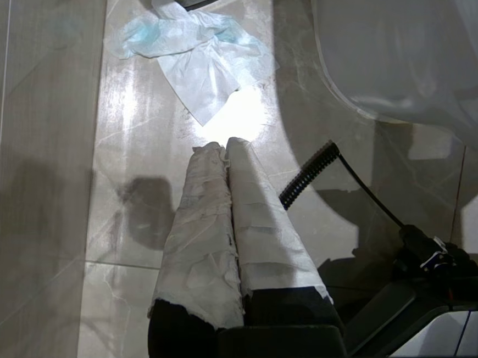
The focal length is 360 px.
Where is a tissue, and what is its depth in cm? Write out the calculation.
Location: (214, 59)
Opposite edges: (169, 82), (222, 15)
Size in the image = √((222 − 169)² + (82 − 15)²) = 85 px
Real size ≈ 13.9 cm
Distance = focal length × real size / size in the image = 360 × 13.9 / 85 = 58.9 cm
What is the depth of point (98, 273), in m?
0.603
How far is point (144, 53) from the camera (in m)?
0.588
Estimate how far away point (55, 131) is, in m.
0.438
